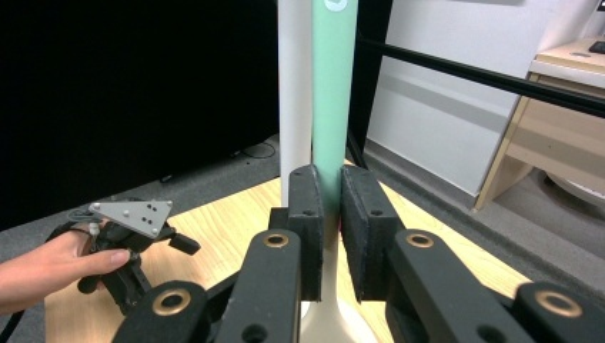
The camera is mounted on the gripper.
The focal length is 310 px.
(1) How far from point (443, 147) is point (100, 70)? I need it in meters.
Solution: 1.57
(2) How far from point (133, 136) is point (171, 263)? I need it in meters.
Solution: 1.12
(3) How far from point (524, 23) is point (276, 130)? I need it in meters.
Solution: 1.28
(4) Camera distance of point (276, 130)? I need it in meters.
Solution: 1.90
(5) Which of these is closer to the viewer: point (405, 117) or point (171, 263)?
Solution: point (171, 263)
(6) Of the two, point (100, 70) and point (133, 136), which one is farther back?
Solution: point (133, 136)
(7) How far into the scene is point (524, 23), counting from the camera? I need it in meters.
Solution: 1.13
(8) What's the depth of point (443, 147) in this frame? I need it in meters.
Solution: 1.58
